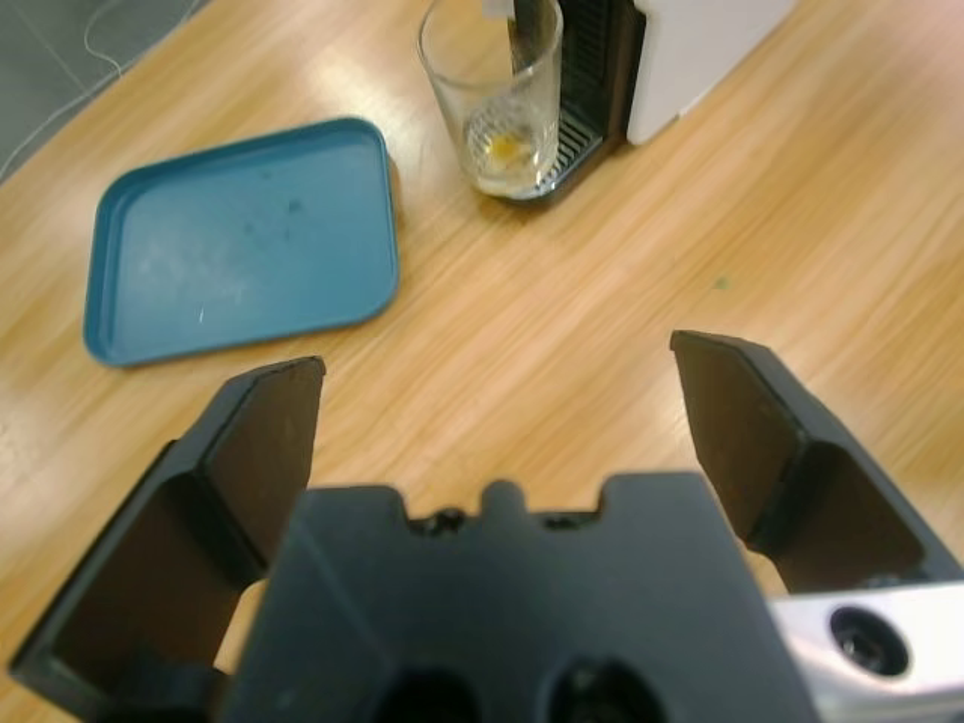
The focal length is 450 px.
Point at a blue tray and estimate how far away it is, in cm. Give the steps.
Pixel: (256, 240)
Edges: (91, 268), (392, 213)
Size in the image = √((392 − 91)² + (268 − 213)²) = 306 px
Physical size ≈ 24.1 cm
Depth = focal length × physical size ÷ size in the image = 450 × 24.1 ÷ 306 = 35.4 cm
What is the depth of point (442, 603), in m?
0.046
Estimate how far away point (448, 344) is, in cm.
29.8
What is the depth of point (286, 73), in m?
0.374
